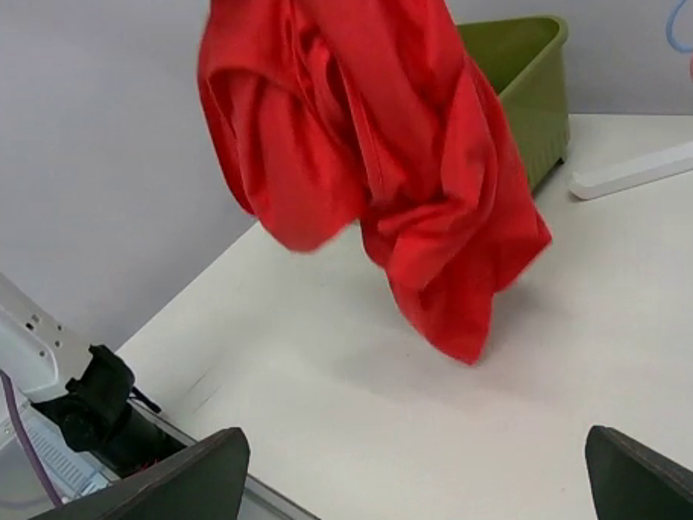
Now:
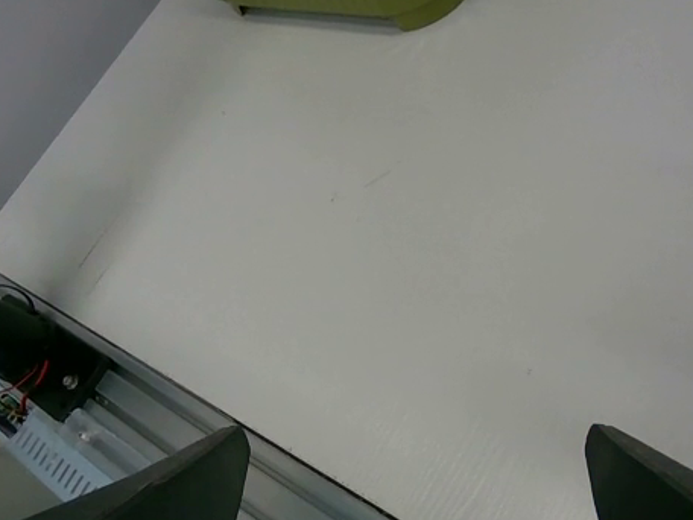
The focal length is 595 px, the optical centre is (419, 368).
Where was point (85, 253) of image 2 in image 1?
[196, 380]
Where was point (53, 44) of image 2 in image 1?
[193, 228]
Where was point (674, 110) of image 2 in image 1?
[673, 313]
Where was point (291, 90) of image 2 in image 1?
[379, 276]
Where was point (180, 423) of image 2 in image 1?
[272, 519]
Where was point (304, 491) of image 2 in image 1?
out of view
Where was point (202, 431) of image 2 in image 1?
out of view
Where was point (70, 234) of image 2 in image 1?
[184, 365]
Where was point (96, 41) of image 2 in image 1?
[223, 228]
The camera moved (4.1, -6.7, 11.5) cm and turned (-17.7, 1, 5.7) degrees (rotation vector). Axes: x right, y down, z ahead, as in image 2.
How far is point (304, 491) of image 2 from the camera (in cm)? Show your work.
In image 1: out of view, so can't triangulate
Estimated depth ≈ 41.2 cm
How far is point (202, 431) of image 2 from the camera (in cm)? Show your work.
In image 1: out of view, so can't triangulate
Estimated depth ≈ 46.4 cm
